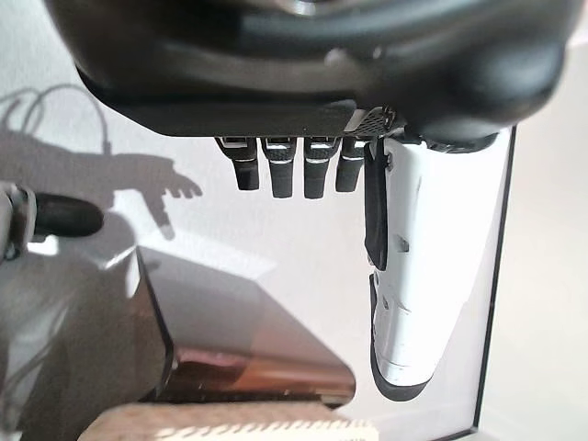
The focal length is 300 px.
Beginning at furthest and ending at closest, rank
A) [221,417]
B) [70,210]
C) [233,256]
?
[233,256]
[70,210]
[221,417]

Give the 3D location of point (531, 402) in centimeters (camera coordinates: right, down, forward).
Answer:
(84.3, 68.5, 107.2)

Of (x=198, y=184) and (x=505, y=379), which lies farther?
(x=505, y=379)

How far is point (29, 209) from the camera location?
18.10 inches

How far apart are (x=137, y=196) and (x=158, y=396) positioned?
0.424 metres

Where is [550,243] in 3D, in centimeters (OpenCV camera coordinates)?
(94.5, 10.2, 111.5)

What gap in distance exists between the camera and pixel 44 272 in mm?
495

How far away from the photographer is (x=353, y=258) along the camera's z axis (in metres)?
0.906

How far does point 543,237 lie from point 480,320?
0.433 meters

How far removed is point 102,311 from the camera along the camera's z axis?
0.539 metres

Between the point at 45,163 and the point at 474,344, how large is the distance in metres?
1.571

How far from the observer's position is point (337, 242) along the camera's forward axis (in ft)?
2.862

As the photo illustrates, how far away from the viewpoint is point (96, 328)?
533mm

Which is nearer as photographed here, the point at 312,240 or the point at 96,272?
the point at 96,272

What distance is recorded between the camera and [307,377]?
34.8 cm

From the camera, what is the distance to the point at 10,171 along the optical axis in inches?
18.57

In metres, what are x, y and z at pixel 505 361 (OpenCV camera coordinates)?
(0.808, 0.576, 1.164)

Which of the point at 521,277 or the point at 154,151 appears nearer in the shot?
the point at 154,151

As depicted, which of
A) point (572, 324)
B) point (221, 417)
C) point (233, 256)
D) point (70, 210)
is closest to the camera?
point (221, 417)

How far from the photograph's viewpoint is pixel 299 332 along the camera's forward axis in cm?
47.4

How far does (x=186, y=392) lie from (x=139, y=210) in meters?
0.416

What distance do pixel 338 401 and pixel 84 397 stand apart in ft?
1.513

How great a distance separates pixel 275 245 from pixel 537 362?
109.4 centimetres
